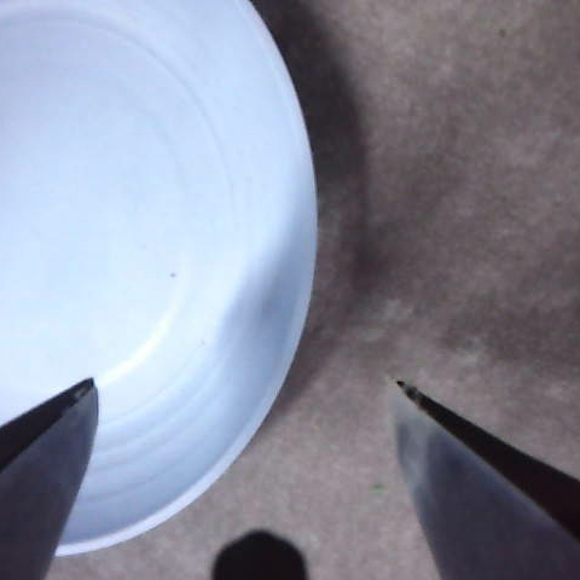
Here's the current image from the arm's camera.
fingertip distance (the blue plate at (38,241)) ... 3.8 inches
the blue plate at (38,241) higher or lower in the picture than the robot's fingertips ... higher
